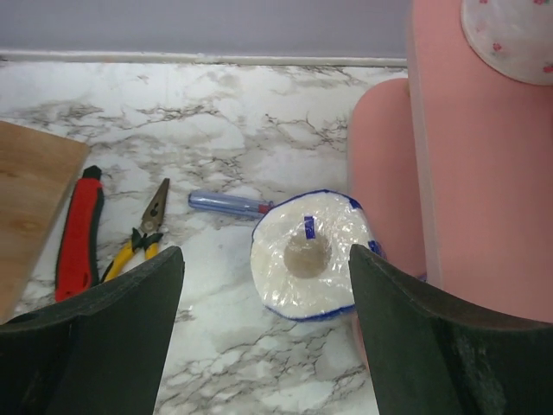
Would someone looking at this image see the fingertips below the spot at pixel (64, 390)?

No

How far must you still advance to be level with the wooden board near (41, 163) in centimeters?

20.4 cm

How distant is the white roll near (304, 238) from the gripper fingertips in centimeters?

13.1 cm

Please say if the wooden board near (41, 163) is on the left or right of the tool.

Left

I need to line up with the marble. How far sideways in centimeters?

2.3 cm to the left

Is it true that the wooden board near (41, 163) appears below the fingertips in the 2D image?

No

